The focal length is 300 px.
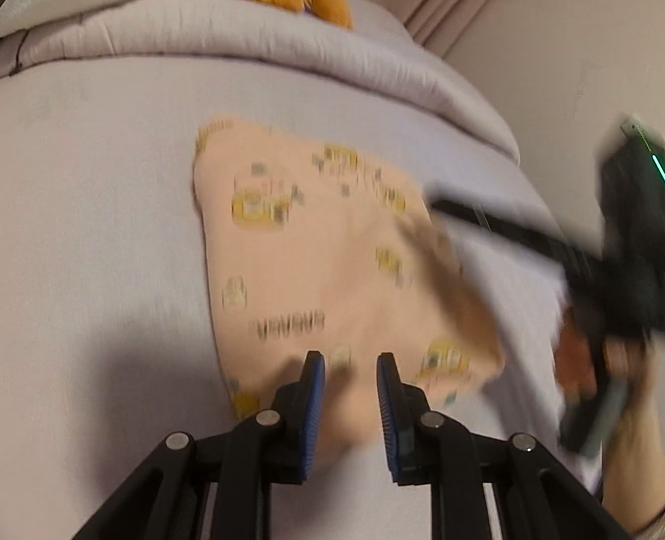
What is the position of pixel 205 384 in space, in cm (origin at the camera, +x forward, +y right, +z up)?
(12.9, -6.2, -5.4)

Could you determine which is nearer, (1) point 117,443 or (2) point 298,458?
(2) point 298,458

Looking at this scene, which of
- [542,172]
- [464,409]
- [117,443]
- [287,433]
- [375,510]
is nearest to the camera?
[287,433]

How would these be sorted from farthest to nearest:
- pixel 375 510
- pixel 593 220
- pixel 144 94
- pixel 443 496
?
pixel 593 220 → pixel 144 94 → pixel 375 510 → pixel 443 496

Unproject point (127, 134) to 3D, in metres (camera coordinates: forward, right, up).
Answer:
(0.188, -0.169, 0.112)

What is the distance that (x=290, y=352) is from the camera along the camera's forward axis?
0.427ft

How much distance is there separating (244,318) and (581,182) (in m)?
1.193

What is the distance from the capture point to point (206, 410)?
122mm

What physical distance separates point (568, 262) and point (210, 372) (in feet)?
0.622

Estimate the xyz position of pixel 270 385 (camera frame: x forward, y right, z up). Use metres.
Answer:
(0.123, -0.027, -0.049)

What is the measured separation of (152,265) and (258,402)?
0.315ft

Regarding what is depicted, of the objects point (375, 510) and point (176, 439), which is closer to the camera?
point (176, 439)

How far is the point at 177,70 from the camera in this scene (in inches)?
10.27

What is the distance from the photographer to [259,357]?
0.126 meters

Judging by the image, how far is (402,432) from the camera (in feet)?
0.229

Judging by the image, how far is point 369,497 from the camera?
126 millimetres

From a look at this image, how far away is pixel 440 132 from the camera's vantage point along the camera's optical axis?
46.9 cm

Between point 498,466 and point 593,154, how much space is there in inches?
47.62

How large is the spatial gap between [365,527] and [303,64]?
1.612ft

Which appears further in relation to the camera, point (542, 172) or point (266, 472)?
point (542, 172)

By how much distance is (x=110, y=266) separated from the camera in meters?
0.137

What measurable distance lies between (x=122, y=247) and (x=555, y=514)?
217 mm

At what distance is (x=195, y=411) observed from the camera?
119 millimetres
